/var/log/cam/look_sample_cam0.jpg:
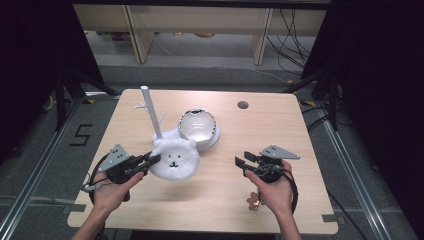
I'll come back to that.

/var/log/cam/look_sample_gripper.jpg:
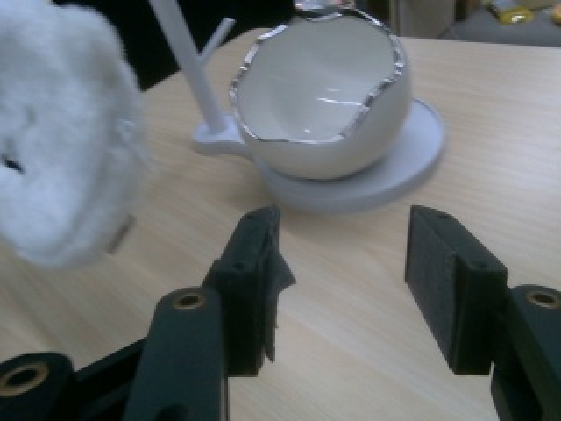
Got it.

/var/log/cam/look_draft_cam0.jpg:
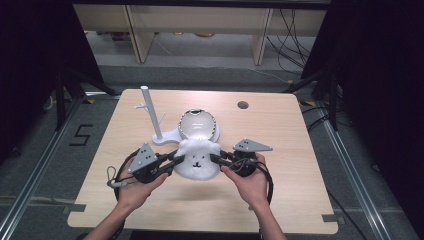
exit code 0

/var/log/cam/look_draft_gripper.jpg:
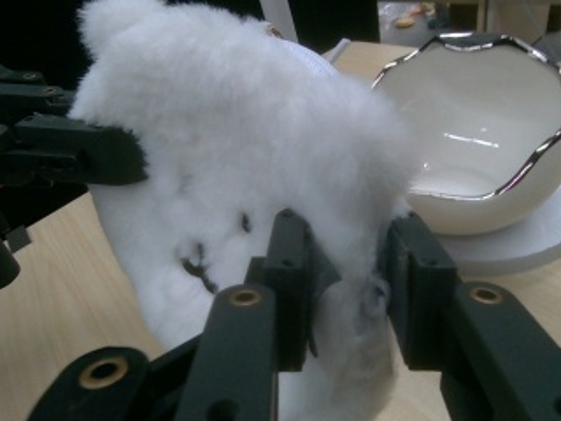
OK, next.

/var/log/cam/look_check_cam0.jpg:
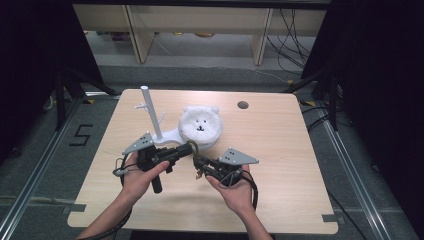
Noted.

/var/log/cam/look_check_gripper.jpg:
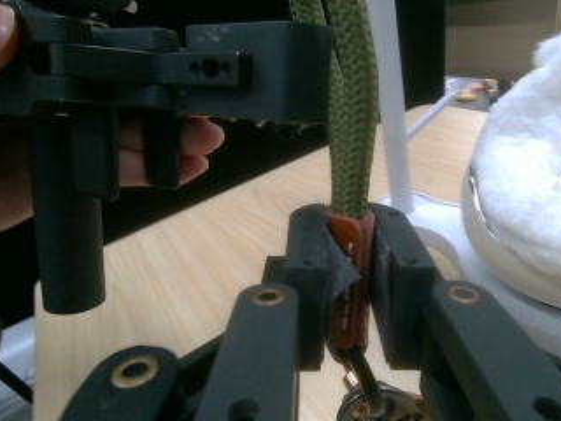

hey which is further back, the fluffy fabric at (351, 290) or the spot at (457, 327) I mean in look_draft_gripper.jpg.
The fluffy fabric at (351, 290).

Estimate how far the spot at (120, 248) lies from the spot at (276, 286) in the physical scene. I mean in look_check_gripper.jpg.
0.403 metres.

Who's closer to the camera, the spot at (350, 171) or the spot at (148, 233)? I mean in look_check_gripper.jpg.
The spot at (350, 171).

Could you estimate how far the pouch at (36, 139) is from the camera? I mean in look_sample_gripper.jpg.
0.193 metres.

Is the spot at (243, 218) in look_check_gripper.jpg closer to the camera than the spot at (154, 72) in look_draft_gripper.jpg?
No.

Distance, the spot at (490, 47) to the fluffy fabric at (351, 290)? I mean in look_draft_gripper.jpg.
0.219 metres.

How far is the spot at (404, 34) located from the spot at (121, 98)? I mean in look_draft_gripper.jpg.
2.627 metres.

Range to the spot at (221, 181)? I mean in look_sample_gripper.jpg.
0.364 metres.

